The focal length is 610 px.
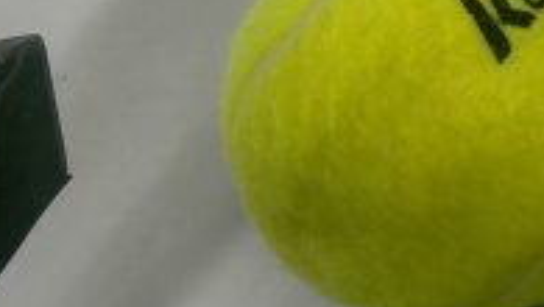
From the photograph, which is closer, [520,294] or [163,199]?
[520,294]

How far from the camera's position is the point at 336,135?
0.279 ft

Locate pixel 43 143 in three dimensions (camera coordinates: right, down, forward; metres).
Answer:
(-0.032, -0.002, 0.090)

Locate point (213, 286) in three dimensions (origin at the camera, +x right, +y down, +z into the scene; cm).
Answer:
(-1.6, 3.7, 18.0)

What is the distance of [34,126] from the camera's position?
87 millimetres

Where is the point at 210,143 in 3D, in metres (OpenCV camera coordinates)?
(-0.016, -0.003, 0.169)

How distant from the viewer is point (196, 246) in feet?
0.579

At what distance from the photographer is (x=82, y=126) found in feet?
0.541

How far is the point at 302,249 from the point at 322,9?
0.037 m

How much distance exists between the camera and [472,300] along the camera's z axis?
0.295ft

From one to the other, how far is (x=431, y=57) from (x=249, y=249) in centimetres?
11.1

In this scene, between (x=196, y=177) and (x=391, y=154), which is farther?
(x=196, y=177)

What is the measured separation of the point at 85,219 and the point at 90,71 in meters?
0.040

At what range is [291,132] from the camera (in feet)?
0.294

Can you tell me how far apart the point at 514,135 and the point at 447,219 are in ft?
0.049

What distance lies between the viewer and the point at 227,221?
0.575 ft

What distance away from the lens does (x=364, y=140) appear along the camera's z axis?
0.083m

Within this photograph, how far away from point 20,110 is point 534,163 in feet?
0.222

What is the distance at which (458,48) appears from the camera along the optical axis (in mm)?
78

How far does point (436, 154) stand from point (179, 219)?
0.107 metres

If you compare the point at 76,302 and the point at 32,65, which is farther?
the point at 76,302
